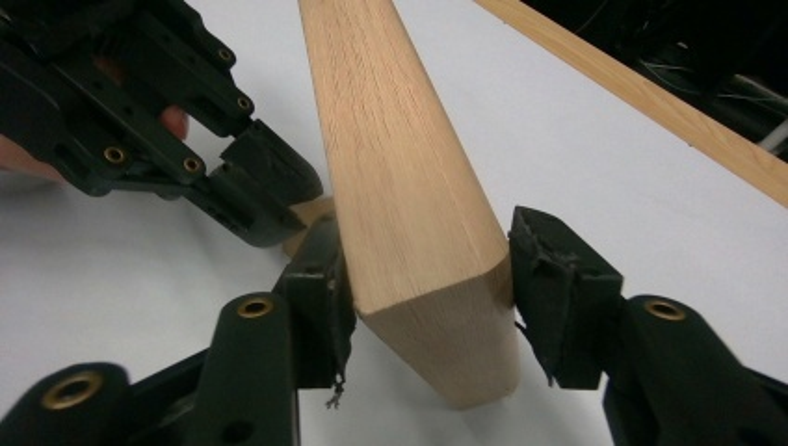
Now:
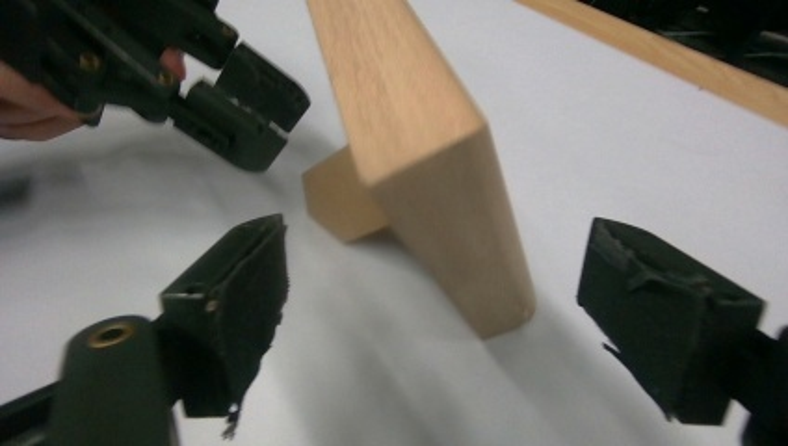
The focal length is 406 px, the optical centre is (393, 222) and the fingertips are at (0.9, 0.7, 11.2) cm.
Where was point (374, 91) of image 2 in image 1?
[377, 183]
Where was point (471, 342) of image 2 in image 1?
[448, 412]
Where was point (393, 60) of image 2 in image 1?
[401, 145]
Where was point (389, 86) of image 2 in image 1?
[395, 180]
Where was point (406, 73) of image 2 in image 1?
[417, 164]
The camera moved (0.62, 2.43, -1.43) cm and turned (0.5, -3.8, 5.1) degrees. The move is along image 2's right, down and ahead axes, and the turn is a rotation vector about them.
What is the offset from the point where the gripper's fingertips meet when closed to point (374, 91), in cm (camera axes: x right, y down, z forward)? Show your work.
Match in image 1: (377, 183)
Lens distortion: small
With the camera's turn undone = (377, 183) rotated by (-0.5, 3.8, -5.1) degrees = (401, 187)
Disparity in y = 187 − 91 = 96 px
Pixels from centre = 187 − 222 = -35 px
Depth = (focal length × move down − pixels from centre × move ahead) ÷ disparity = (406 × 2.43 − (-35) × (-1.43)) ÷ 96 = (986.58 − 50.05) ÷ 96 = 936.53 ÷ 96 = 9.8 cm
Right of the camera = (x − centre x) × depth ÷ focal length = (374 − 393) × 9.8 ÷ 406 = -0.5 cm
Down from the camera = (y − centre y) × depth ÷ focal length = (91 − 222) × 9.8 ÷ 406 = -3.2 cm
From the fingertips = (right, down, depth) − fingertips = (-0.5, -3.2, 9.8) − (0.9, 0.7, 11.2) = (-1.4, -3.9, -1.4) cm
Between the fingers? no
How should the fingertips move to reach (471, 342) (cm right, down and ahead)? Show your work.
Match in image 1: (448, 412)
Lens distortion: small
With the camera's turn undone = (448, 412) rotated by (-0.5, 3.8, -5.1) degrees = (493, 412)
Disparity in y = 412 − 342 = 70 px
Pixels from centre = 412 − 222 = 190 px
Depth = (focal length × move down − pixels from centre × move ahead) ÷ disparity = (406 × 2.43 − 190 × (-1.43)) ÷ 70 = (986.58 − (-271.7)) ÷ 70 = 1258.28 ÷ 70 = 18.0 cm
Right of the camera = (x − centre x) × depth ÷ focal length = (471 − 393) × 18.0 ÷ 406 = 3.5 cm
Down from the camera = (y − centre y) × depth ÷ focal length = (342 − 222) × 18.0 ÷ 406 = 5.3 cm
From the fingertips = (right, down, depth) − fingertips = (3.5, 5.3, 18.0) − (0.9, 0.7, 11.2) = (2.6, 4.6, 6.8) cm
Between the fingers? no
